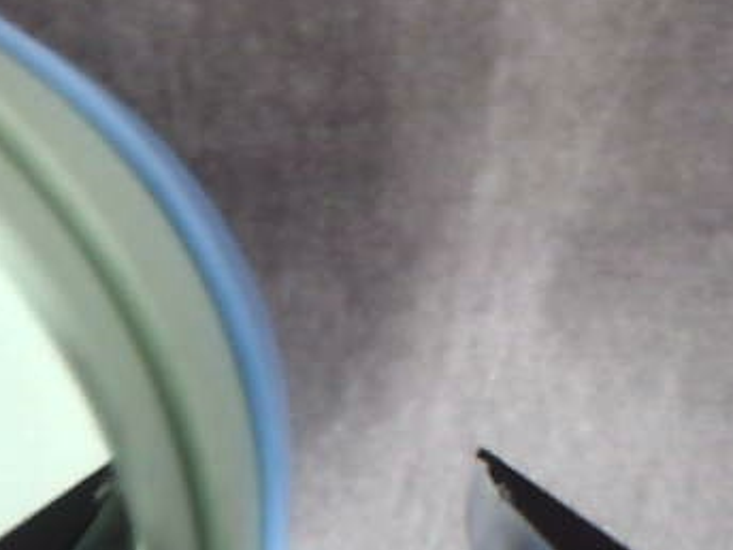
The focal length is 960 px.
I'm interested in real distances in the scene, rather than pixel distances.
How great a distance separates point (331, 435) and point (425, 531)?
2.4cm

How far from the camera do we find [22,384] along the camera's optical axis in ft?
0.480

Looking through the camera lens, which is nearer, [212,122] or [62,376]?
[62,376]

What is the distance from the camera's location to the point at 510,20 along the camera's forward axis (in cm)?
15.7

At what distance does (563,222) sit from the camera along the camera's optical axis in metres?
0.161

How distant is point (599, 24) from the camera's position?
0.155 m

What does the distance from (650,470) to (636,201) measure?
0.046m

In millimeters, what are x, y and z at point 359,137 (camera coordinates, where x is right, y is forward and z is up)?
(-1, 163, 23)

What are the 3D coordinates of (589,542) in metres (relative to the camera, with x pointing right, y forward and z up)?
(0.021, 0.091, -0.025)

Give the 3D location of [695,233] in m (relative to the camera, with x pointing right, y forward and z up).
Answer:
(0.053, 0.158, 0.007)

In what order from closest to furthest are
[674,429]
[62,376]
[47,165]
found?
1. [47,165]
2. [62,376]
3. [674,429]

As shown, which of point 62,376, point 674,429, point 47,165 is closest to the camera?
point 47,165

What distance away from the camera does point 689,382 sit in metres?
0.162

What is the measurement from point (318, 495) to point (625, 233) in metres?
0.071

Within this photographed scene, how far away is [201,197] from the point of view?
16.7cm

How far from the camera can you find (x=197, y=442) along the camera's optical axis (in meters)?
0.103

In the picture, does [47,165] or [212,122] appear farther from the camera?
[212,122]

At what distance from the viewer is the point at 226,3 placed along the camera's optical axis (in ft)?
0.534

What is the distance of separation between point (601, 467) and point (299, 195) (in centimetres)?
7.0

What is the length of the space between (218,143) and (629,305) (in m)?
0.075

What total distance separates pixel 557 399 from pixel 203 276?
0.213 ft

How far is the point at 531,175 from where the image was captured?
16.0cm
